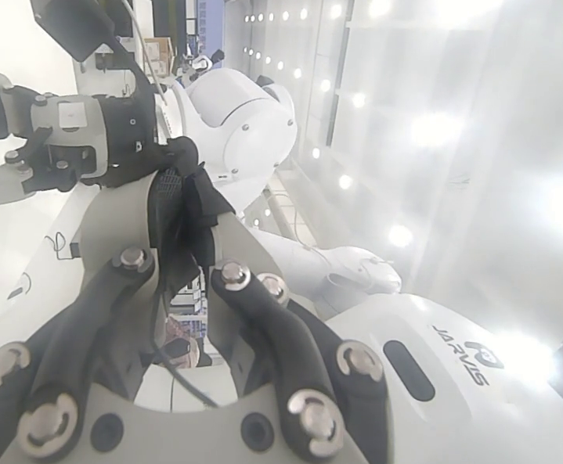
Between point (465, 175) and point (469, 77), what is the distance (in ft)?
3.697

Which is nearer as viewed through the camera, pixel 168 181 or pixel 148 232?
pixel 148 232

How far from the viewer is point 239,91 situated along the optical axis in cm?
29.3

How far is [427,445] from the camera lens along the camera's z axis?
39.5 centimetres

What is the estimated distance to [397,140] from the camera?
5.472 meters

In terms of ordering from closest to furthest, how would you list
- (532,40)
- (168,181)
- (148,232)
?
(148,232) → (168,181) → (532,40)

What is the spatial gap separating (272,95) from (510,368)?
1.229ft

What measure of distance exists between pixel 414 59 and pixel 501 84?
3.999 feet

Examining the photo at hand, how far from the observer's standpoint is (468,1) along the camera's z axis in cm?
436.7

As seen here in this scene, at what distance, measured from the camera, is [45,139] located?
209 millimetres

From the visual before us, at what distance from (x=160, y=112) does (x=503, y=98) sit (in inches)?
190.92

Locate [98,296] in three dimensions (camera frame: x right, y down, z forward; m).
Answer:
(-0.044, 0.016, 0.079)

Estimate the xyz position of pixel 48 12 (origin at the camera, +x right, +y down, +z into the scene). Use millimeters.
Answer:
(-119, -113, 143)

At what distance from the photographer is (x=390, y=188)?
18.737 ft

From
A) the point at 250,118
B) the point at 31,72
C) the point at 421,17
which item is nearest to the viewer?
the point at 250,118

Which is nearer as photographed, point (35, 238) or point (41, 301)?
point (35, 238)

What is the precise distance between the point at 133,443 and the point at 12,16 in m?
0.573

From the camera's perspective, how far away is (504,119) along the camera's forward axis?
4289mm

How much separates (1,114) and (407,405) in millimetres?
463

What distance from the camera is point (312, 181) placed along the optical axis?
6795mm

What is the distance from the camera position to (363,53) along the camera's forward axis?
5.783 metres

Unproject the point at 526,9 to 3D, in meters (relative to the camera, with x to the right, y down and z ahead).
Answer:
(2.341, -2.261, 3.952)

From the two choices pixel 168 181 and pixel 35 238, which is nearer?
pixel 168 181
